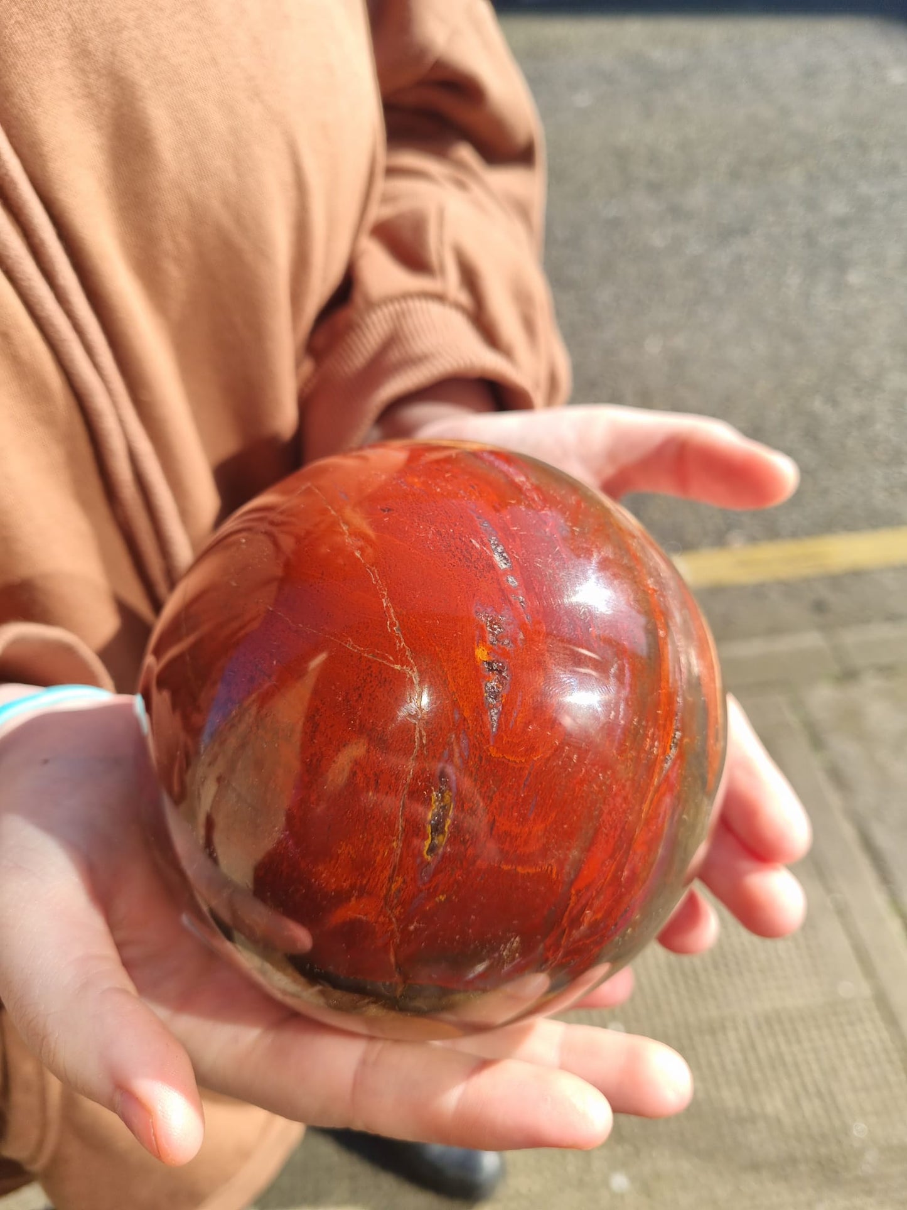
1. Between the ribbed cuff located at (399, 369) and the polished stone sphere located at (432, 737), how far is it? In cm, please. Just the number.
15.0
2. Does a 7.2 centimeters opening suffice to grasp the polished stone sphere located at (432, 737) across its width?
no
